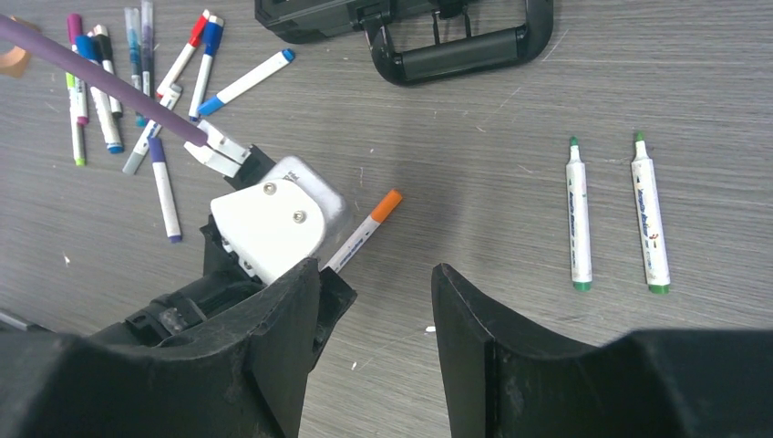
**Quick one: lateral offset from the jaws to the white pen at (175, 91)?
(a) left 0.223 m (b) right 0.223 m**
a

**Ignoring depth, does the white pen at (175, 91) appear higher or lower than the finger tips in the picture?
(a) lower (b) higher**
b

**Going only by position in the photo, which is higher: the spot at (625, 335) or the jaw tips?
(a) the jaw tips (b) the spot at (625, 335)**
a

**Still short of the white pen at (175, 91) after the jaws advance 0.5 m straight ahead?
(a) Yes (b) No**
b

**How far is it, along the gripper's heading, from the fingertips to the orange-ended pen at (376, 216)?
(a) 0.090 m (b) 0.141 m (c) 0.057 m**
b

